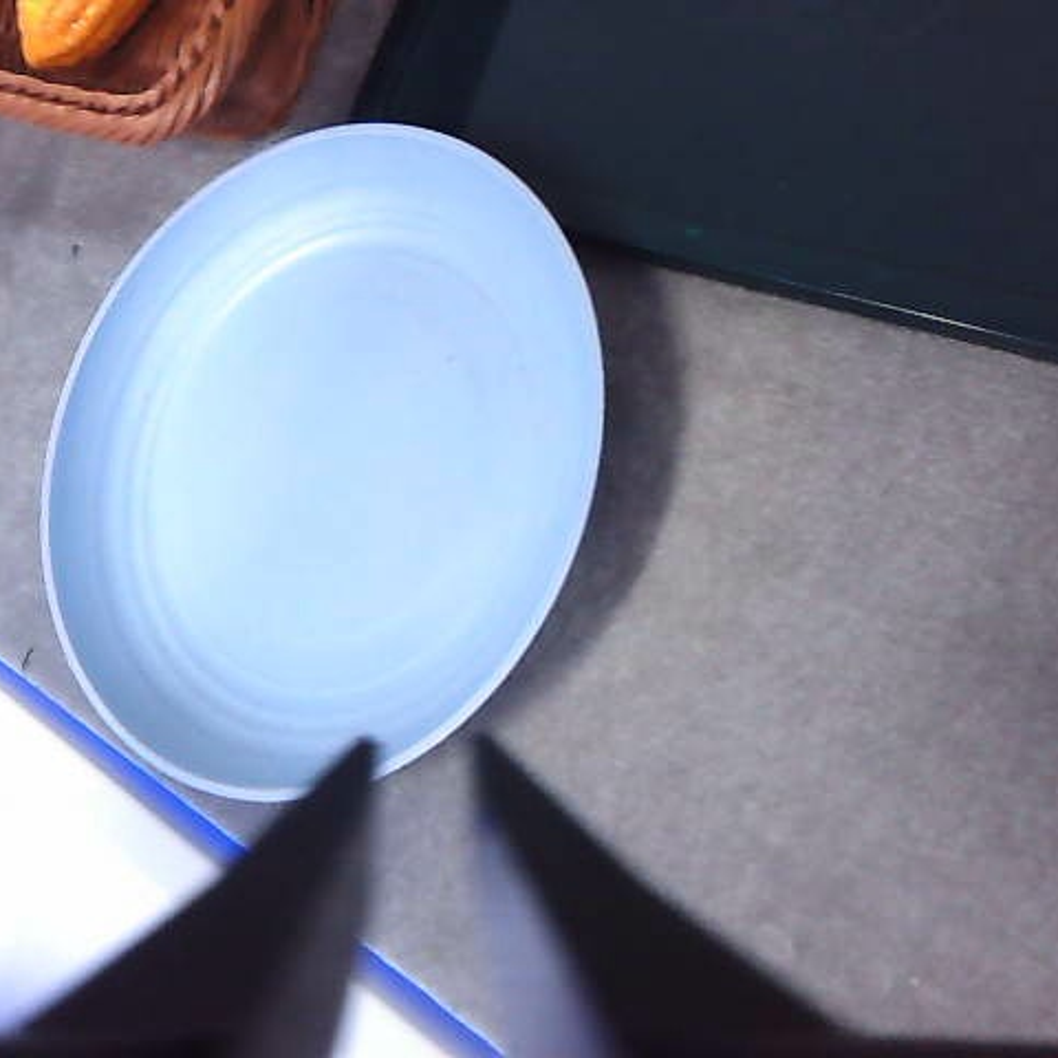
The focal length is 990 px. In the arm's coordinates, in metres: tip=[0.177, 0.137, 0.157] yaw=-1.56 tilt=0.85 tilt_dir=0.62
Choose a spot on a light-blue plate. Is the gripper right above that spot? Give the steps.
Light-blue plate: pixel (322, 463)
Where the gripper would land: (729, 796)
Offset right in the picture ~ -0.113 m
Offset up in the picture ~ 0.098 m
Picture right, in the arm's axes = (cos(yaw), sin(yaw)) = (cos(-1.56), sin(-1.56)) = (0.011, -1.000)
Picture up, in the arm's axes = (-sin(yaw), cos(yaw)) = (1.000, 0.011)
Move = offset right * picture right + offset up * picture up = -0.113 * (0.011, -1.000) + 0.098 * (1.000, 0.011) = (0.097, 0.114) m
Goal = tip + move = (0.177, 0.137) + (0.097, 0.114) = (0.274, 0.251) m
Distance to move = sqrt(0.097**2 + 0.114**2) = 0.150 m
Lined up (within 0.02 m)? 0.150 >= 0.02, so no
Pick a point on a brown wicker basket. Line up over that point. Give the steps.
Brown wicker basket: pixel (214, 67)
Where the gripper would land: (729, 796)
Offset right in the picture ~ -0.107 m
Offset up in the picture ~ 0.195 m
Picture right, in the arm's axes = (cos(yaw), sin(yaw)) = (cos(-1.56), sin(-1.56)) = (0.011, -1.000)
Picture up, in the arm's axes = (-sin(yaw), cos(yaw)) = (1.000, 0.011)
Move = offset right * picture right + offset up * picture up = -0.107 * (0.011, -1.000) + 0.195 * (1.000, 0.011) = (0.194, 0.109) m
Goal = tip + move = (0.177, 0.137) + (0.194, 0.109) = (0.371, 0.246) m
Distance to move = sqrt(0.194**2 + 0.109**2) = 0.223 m
Lined up before moving (within 0.02 m)? 0.223 >= 0.02, so no
